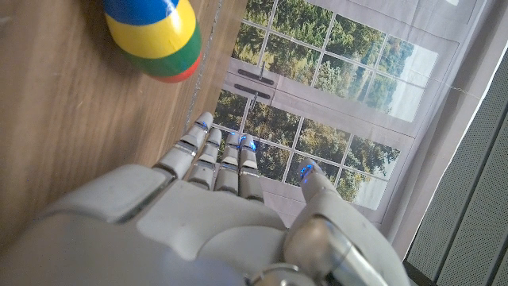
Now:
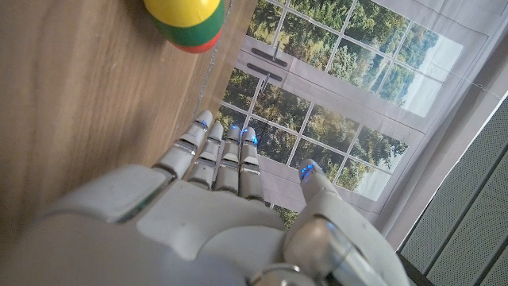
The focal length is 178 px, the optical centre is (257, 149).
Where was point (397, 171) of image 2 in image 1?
[393, 178]
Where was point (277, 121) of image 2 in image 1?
[269, 138]
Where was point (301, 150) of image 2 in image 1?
[295, 165]
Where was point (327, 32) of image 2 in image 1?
[309, 50]
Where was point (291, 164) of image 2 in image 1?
[287, 181]
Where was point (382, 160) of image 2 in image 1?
[376, 168]
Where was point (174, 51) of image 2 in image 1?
[152, 82]
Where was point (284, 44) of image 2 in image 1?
[269, 64]
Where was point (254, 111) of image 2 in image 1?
[245, 130]
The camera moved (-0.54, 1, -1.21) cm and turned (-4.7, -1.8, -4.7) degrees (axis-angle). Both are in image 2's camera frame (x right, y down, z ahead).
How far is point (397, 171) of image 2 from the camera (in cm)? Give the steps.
Match in image 1: (393, 178)
Lens distortion: small
Corrected for the turn = (393, 178) rotated by (4.7, 1.8, 4.7) degrees = (398, 175)
Disparity in y = 175 - 171 = 4 px, too small to triangulate
Estimated depth ≈ 67.5 cm
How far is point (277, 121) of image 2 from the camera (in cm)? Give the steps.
Match in image 1: (269, 138)
Lens distortion: small
Corrected for the turn = (269, 138) rotated by (4.7, 1.8, 4.7) degrees = (276, 124)
Disparity in y = 124 - 121 = 3 px, too small to triangulate
Estimated depth ≈ 62.5 cm
